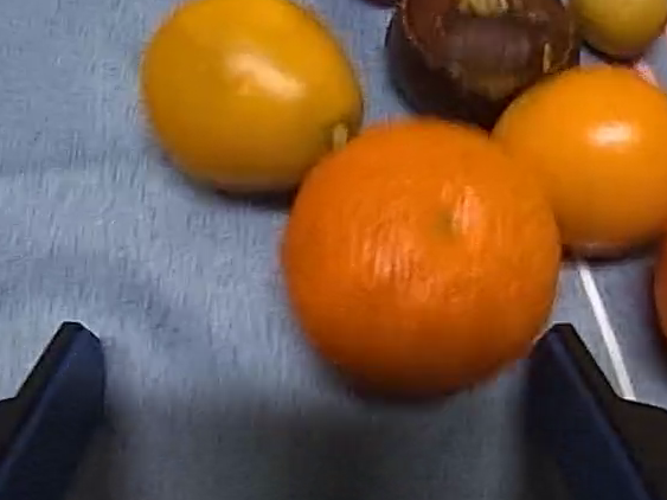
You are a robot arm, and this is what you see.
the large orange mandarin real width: 4.2 centimeters.
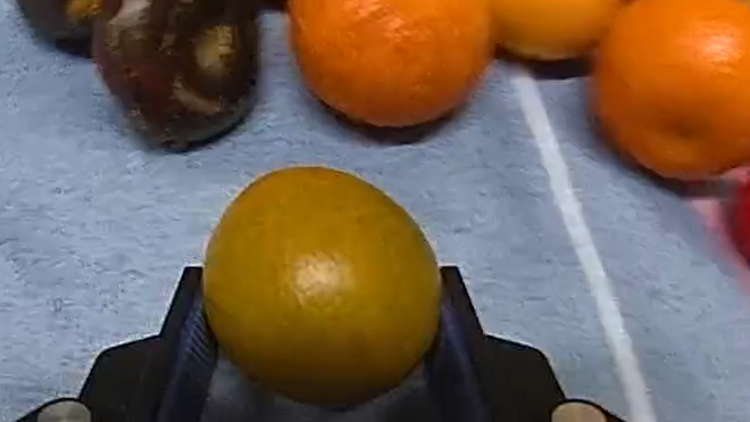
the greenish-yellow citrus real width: 3.8 centimeters.
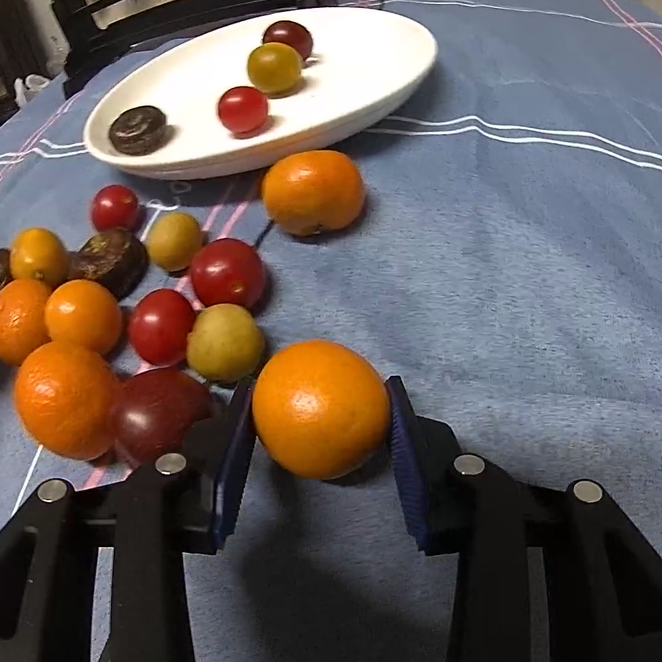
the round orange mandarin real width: 3.6 centimeters.
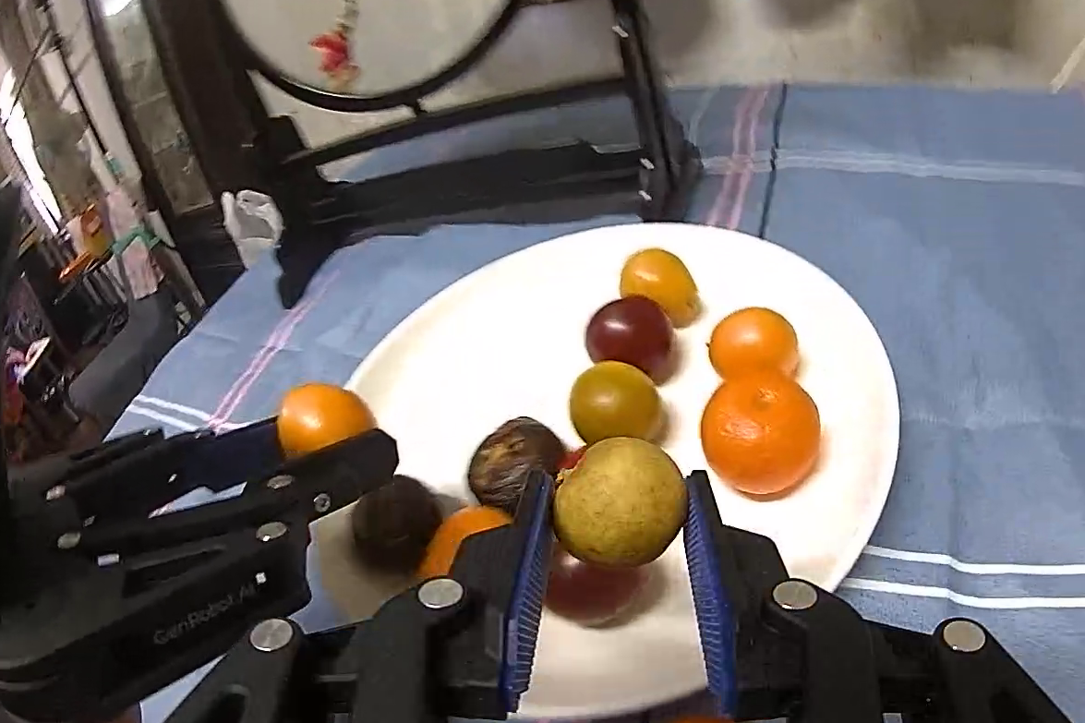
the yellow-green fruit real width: 2.6 centimeters.
